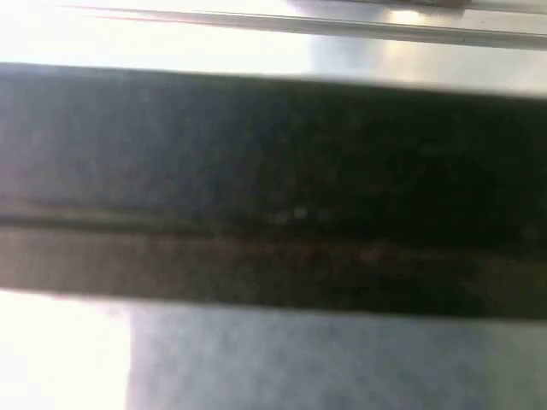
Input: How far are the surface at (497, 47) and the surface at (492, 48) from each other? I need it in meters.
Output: 0.003 meters
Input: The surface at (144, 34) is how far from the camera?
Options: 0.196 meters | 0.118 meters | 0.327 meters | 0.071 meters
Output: 0.196 meters
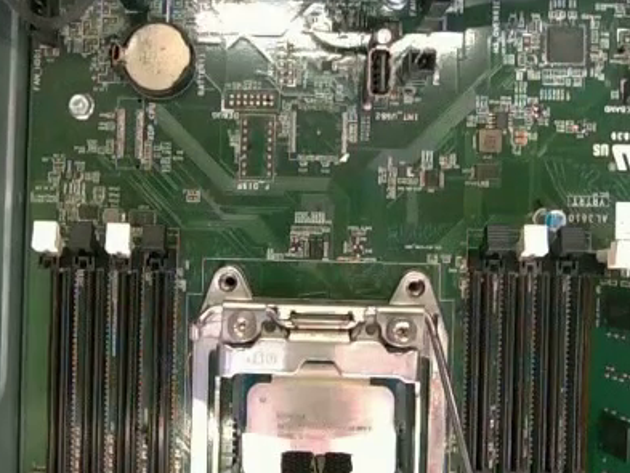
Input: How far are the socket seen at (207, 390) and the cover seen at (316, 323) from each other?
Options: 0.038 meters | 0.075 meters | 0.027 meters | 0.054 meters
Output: 0.038 meters
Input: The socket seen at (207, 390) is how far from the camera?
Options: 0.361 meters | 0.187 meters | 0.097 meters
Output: 0.187 meters
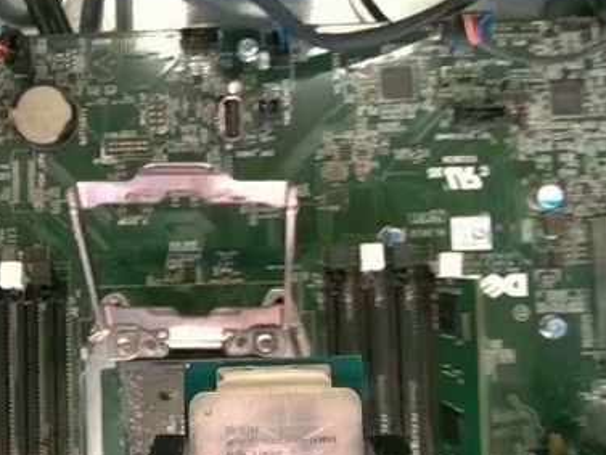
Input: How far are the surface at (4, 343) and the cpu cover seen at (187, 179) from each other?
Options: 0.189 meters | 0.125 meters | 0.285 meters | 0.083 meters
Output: 0.083 meters
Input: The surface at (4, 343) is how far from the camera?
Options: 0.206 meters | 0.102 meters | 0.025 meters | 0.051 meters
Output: 0.206 meters
